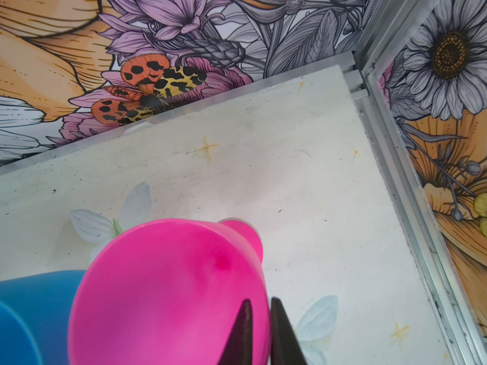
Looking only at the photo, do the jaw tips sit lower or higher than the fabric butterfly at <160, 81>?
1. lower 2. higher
1
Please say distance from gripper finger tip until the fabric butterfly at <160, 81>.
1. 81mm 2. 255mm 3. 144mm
2
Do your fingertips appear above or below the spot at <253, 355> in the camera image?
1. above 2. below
1
